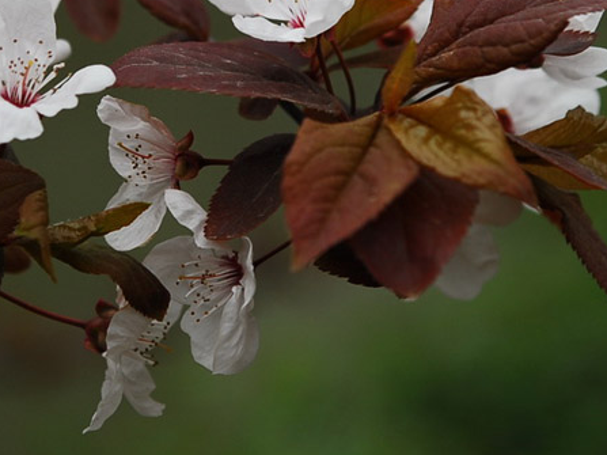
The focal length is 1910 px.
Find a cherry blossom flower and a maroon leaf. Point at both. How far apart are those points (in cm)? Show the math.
Cherry blossom flower: at (209, 288), depth ~ 28.8 cm
Maroon leaf: at (518, 19), depth ~ 26.7 cm
Gap across the image ~ 5.9 cm
Depth gap = 28.8 - 26.7 = 2.1 cm
Straight-line distance = sqrt(gap across the image**2 + depth gap**2) = sqrt(5.9**2 + 2.1**2) = 6.3 cm
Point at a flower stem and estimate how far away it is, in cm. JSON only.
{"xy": [42, 311], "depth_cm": 28.3}
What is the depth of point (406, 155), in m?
0.254
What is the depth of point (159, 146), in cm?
28.4
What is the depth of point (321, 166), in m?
0.249
